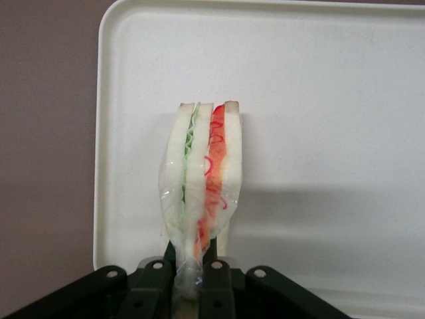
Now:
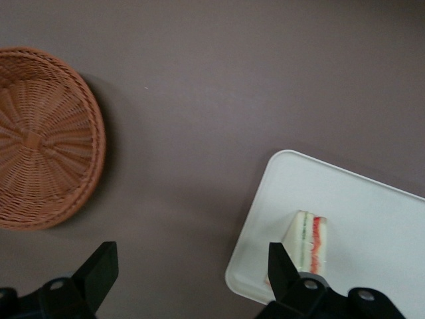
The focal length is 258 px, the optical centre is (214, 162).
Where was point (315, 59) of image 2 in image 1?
out of view
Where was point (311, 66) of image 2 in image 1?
out of view
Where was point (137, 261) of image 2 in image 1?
out of view
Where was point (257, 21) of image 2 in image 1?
out of view
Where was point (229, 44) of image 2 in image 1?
out of view
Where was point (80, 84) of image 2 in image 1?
out of view
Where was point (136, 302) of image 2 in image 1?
out of view
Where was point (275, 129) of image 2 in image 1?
out of view
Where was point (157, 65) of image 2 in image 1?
out of view
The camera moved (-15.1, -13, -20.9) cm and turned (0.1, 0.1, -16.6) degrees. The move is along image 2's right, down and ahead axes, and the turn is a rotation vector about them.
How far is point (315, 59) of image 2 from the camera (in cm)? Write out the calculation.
In image 1: out of view, so can't triangulate
Depth by eye ≈ 42.0 cm
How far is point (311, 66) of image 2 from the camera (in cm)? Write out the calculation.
In image 1: out of view, so can't triangulate
Depth by eye ≈ 42.1 cm
